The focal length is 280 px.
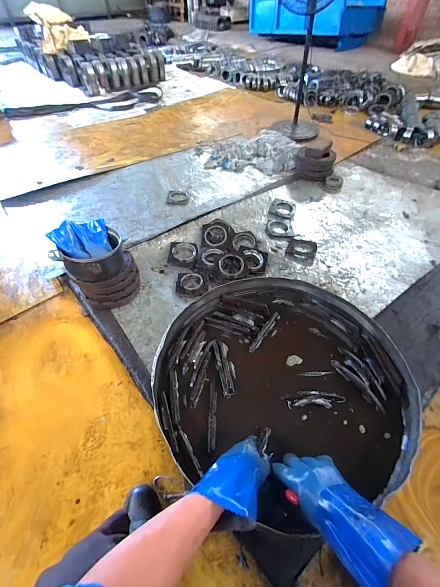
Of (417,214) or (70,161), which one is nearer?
(417,214)

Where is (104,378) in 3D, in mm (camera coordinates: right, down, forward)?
(-431, 316, 1054)

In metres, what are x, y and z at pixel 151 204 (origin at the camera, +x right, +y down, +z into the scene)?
(-0.439, -0.570, 1.808)

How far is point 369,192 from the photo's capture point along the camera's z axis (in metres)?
2.030

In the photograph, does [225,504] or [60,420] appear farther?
[60,420]

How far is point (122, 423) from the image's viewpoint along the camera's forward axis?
0.942 meters

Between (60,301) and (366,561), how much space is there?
1338mm

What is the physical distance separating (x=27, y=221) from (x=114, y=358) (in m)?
1.153

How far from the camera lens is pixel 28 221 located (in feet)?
5.491

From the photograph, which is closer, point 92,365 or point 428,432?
point 428,432

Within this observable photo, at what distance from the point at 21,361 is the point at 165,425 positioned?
2.715 feet

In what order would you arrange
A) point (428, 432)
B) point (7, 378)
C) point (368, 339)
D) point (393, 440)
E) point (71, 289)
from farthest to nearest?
point (71, 289) > point (7, 378) > point (428, 432) > point (368, 339) > point (393, 440)

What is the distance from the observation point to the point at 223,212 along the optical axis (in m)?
1.690

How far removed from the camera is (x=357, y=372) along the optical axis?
684mm

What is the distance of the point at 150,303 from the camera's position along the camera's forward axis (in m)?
1.272

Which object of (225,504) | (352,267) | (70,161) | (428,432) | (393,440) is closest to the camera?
(225,504)

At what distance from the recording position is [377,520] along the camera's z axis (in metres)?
0.398

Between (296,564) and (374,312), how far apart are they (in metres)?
0.948

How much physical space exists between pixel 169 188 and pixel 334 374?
1692 mm

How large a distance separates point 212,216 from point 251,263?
42.3 cm

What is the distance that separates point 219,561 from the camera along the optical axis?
710mm

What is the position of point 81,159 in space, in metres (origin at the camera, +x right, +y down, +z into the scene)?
(-1.092, -1.058, 2.225)

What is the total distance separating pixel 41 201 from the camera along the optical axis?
1.811 metres
